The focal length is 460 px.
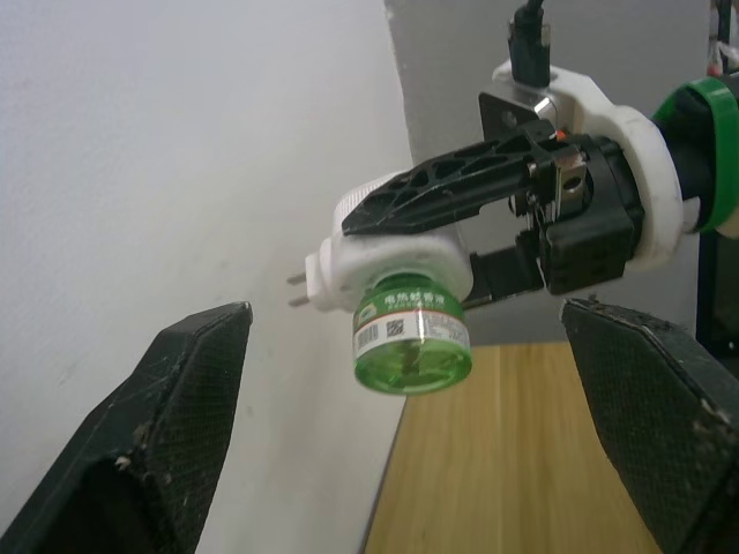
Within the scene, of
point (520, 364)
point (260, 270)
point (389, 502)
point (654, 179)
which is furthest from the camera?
point (520, 364)

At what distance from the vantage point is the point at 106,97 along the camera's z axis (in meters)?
0.182

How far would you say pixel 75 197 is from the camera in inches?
6.44

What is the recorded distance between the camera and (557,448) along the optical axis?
39.0cm

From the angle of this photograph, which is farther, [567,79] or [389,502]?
[389,502]

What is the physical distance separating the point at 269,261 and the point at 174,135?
0.285 ft

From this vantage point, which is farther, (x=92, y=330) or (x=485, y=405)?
(x=485, y=405)

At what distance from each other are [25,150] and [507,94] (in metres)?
0.171

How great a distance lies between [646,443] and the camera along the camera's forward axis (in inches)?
2.85

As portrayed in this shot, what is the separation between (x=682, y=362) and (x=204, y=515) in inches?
3.11

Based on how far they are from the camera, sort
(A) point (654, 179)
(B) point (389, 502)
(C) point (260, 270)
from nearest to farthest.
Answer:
1. (A) point (654, 179)
2. (C) point (260, 270)
3. (B) point (389, 502)

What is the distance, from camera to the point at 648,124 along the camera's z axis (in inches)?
5.70

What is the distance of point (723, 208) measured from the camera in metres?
0.148

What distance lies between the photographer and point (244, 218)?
255 mm

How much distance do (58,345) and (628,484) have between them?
0.164 meters

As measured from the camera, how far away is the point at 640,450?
7.4cm

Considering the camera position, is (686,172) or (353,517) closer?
(686,172)

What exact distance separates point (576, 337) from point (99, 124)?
0.183m

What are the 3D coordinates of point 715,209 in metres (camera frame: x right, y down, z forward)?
(0.115, -0.020, 0.148)

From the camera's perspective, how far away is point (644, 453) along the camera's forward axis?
73mm

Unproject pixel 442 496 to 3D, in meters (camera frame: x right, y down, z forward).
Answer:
(0.064, 0.184, 0.371)

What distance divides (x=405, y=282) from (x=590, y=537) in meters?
0.284

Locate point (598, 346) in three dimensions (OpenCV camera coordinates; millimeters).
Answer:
(45, 14, 87)
